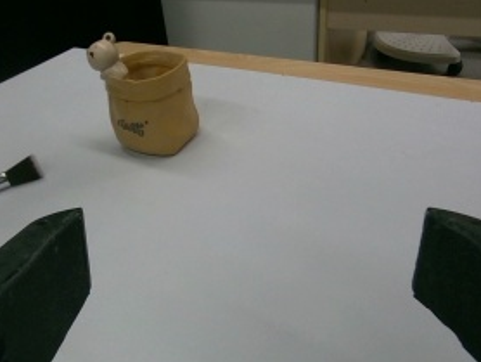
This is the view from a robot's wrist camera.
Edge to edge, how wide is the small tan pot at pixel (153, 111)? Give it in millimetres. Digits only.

77

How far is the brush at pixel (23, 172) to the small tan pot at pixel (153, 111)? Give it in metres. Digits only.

0.138

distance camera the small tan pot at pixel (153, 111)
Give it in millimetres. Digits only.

323

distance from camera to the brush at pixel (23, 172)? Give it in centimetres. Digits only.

35.0

